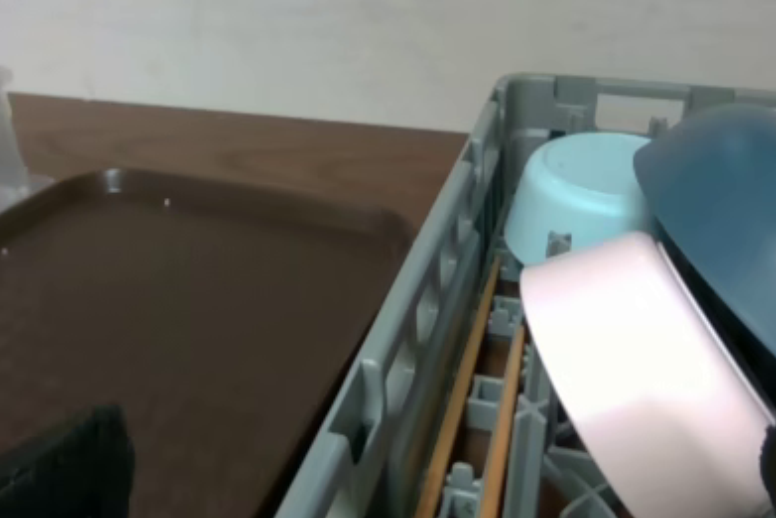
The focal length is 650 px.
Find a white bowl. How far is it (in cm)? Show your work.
Position in the image: (667, 409)
Edge pixels: (580, 436), (721, 343)
Apparent size = sqrt((721 - 580)^2 + (436 - 343)^2) = 169 px
Actual size ≈ 5.0 cm
Depth = focal length * actual size / apparent size = 650 * 5.0 / 169 = 19.2 cm
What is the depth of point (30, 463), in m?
0.073
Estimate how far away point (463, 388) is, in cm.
30.9
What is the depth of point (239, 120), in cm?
66.5
